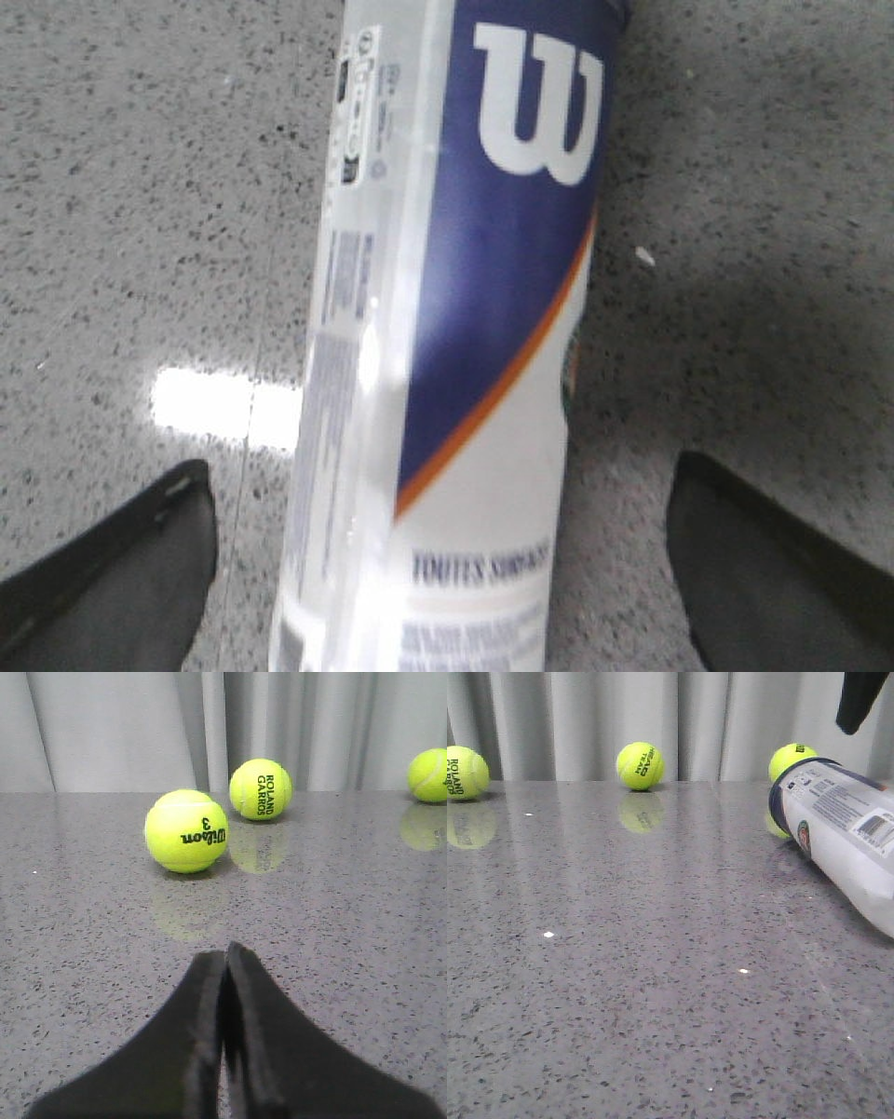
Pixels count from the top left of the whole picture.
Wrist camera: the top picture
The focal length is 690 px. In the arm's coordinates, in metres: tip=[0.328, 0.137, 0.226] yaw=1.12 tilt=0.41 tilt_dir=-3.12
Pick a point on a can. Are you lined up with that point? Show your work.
Can: at (477, 323)
Going straight down, the gripper lands at: (496, 456)
Error right in the picture ≈ -0.003 m
Error up in the picture ≈ 0.031 m
Picture right, in the arm's axes = (cos(yaw), sin(yaw)) = (cos(1.12), sin(1.12)) = (0.436, 0.900)
Picture up, in the arm's axes = (-sin(yaw), cos(yaw)) = (-0.900, 0.436)
Move = error right * picture right + error up * picture up = -0.003 * (0.436, 0.900) + 0.031 * (-0.900, 0.436) = (-0.029, 0.011) m
Target = tip + move = (0.328, 0.137) + (-0.029, 0.011) = (0.299, 0.148) m
Distance to move = sqrt((-0.029)^2 + 0.011^2) = 0.031 m
Lined up (within 0.02 m)? 0.031 >= 0.02, so no
